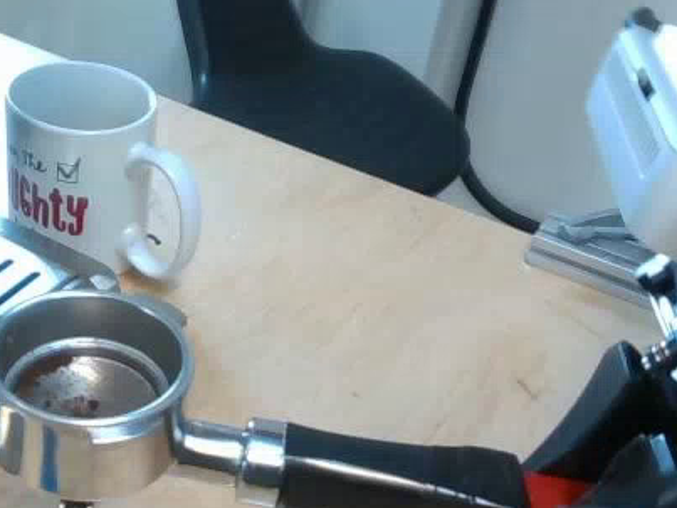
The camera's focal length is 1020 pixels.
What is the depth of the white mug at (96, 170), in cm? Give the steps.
Physical span: about 9.8 cm
Opposite edges: (9, 170), (188, 170)
Apparent span = 188 - 9 = 179 px
Distance = focal length * physical span / apparent span = 1020 * 9.8 / 179 = 55.8 cm
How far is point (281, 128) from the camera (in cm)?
111.4
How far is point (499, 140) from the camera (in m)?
1.466
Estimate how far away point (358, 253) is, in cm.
62.6
